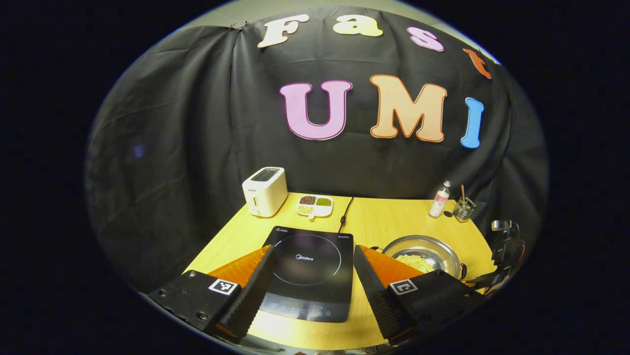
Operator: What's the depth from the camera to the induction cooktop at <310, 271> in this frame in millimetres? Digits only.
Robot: 331
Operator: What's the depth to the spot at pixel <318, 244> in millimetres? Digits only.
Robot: 419
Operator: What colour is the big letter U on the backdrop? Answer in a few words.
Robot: Pinkish purple
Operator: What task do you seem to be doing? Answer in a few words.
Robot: Possibly preparing to cook
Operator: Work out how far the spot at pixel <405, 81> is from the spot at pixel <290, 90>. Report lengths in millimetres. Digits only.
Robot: 478
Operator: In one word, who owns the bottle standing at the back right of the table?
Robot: Unknown
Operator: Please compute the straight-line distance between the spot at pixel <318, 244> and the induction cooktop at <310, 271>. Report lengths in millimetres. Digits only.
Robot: 101
